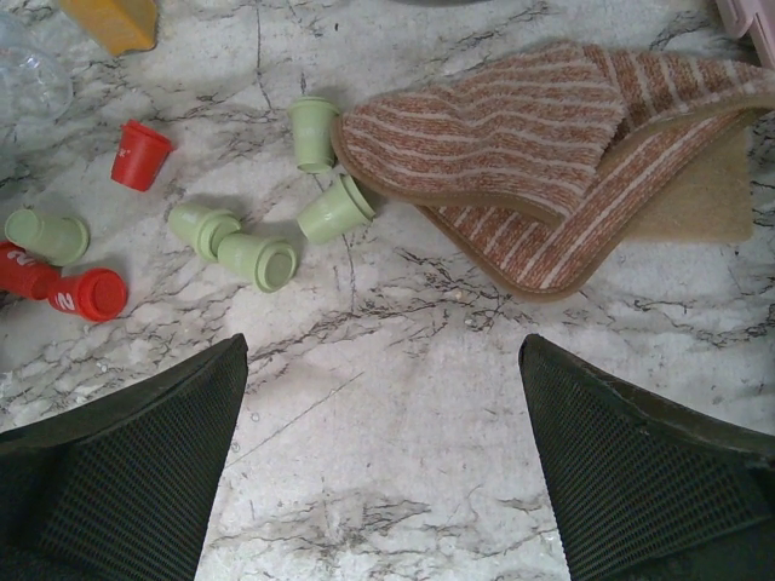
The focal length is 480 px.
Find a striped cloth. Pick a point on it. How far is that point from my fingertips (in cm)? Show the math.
Where the fingertips would meet: pixel (371, 350), depth: about 14.9 cm
Striped cloth: pixel (530, 162), depth: about 25.8 cm
Forward = object depth - fingertip depth = 25.8 - 14.9 = 10.9 cm
Right of the fingertips: about 8.2 cm
Down from the fingertips: about -8.9 cm
Distance = sqrt(forward^2 + right^2 + down^2) = sqrt(10.9^2 + 8.2^2 + (-8.9)^2) = 16.3 cm
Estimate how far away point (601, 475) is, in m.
0.092
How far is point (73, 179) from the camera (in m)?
0.364
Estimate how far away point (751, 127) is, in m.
0.282
